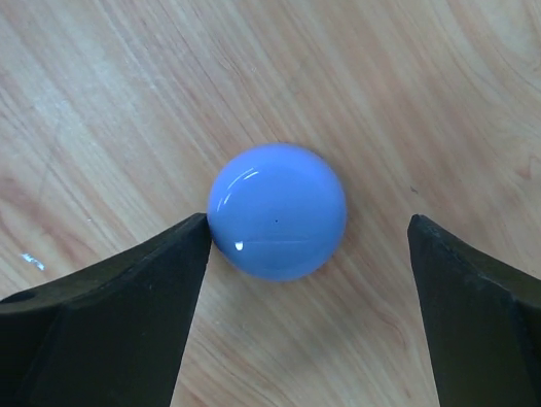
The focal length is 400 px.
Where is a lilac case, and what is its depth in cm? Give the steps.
Location: (277, 210)
Opposite edges: (207, 212), (346, 212)
Apparent span = 346 - 207 = 139 px
Physical span ≈ 4.8 cm
Distance from the camera = focal length · physical span / apparent span = 400 · 4.8 / 139 = 13.8 cm
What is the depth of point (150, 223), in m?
0.153
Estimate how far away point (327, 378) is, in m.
0.172
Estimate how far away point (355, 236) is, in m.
0.160
